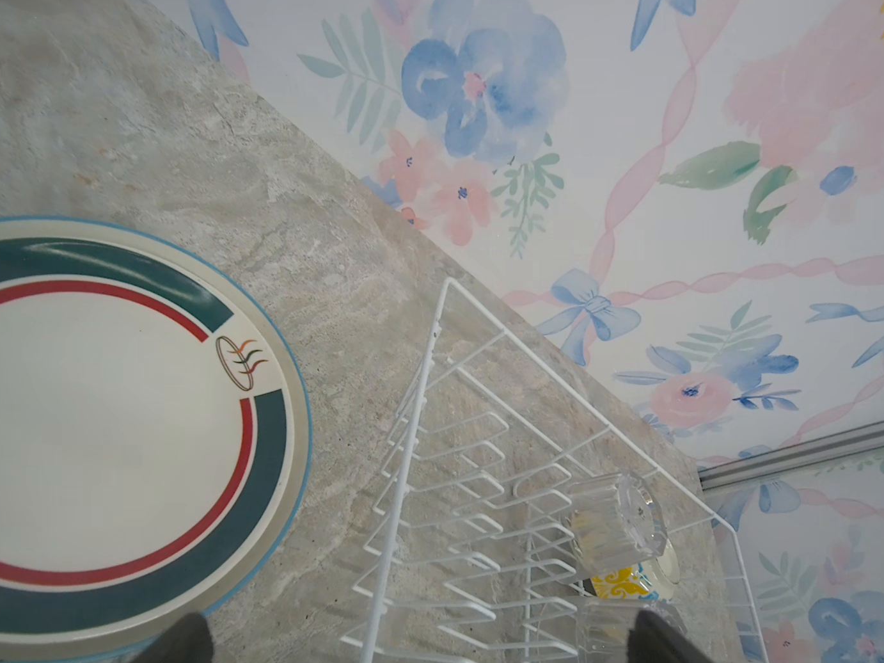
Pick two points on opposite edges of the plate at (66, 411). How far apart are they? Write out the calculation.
True size ~ 19.7 cm
Edge pixels: (63, 219), (63, 660)
Apparent size = 660 - 219 = 441 px
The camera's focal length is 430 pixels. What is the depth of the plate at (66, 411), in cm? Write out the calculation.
Depth = focal length * true size / apparent size = 430 * 19.7 / 441 = 19.2 cm
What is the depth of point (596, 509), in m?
0.356
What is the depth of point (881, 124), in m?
0.396
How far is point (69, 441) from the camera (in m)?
0.208
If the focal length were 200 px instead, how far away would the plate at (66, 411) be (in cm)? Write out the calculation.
Depth = focal length * true size / apparent size = 200 * 19.7 / 441 = 8.9 cm
